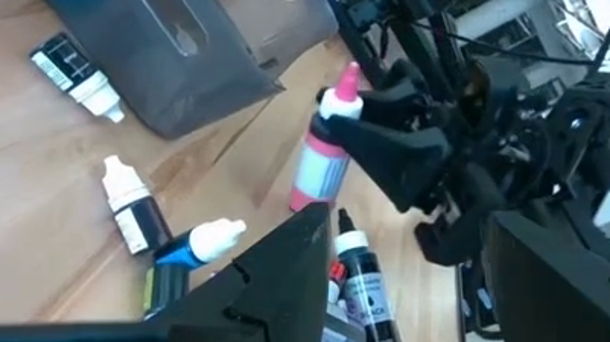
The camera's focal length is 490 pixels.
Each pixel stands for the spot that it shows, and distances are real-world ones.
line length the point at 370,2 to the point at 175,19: 41.2cm
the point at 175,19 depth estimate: 21.2cm
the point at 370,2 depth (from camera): 57.6cm
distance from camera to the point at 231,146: 29.5cm
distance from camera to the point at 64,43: 20.3cm
